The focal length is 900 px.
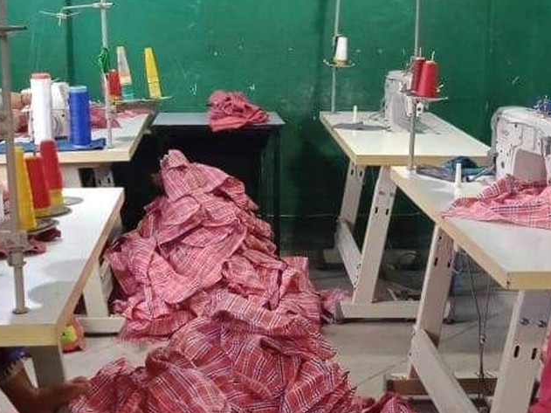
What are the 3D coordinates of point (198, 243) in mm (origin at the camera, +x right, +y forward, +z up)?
(-301, 3497, -143)

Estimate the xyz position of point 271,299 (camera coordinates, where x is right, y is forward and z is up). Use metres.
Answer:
(-0.02, 3.35, -0.35)

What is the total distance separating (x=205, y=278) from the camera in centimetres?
330

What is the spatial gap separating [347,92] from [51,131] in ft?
6.36

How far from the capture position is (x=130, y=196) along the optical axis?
4.69 meters

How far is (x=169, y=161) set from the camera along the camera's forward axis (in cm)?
378

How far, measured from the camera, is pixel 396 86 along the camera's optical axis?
383 cm

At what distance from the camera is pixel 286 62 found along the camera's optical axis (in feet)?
14.9

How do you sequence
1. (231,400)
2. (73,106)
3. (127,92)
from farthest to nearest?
(127,92), (73,106), (231,400)

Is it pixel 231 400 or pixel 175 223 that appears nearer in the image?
pixel 231 400

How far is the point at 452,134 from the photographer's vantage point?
3.55 meters

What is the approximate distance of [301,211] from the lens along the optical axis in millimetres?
4777

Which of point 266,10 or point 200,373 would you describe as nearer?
point 200,373

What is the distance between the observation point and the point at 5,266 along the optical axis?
1735 mm

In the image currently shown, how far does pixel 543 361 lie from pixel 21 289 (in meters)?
1.58

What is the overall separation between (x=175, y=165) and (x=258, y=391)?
1570 mm

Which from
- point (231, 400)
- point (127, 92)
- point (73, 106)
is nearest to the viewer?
point (231, 400)

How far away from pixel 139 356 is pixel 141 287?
334mm

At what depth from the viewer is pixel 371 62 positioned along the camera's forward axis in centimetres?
457

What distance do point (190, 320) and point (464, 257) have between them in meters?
1.42

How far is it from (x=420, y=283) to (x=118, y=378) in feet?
6.77

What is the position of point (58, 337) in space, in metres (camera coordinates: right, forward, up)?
(-0.35, 1.44, -0.21)

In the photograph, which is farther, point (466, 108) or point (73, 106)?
point (466, 108)
